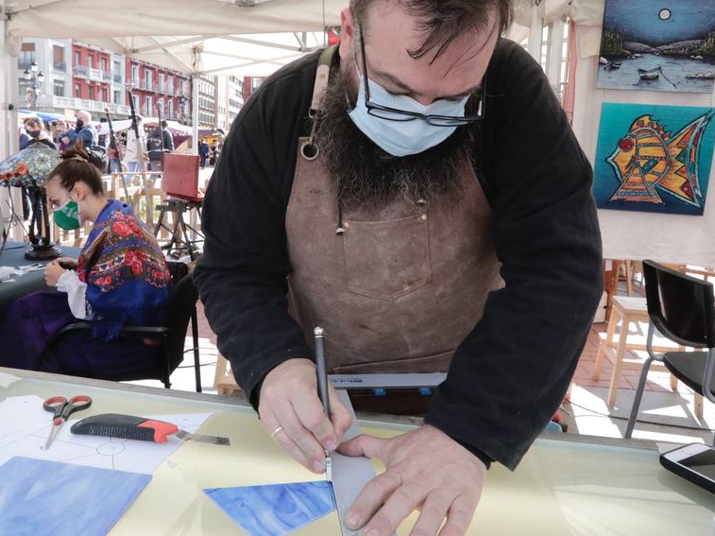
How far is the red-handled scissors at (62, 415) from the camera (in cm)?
126.5
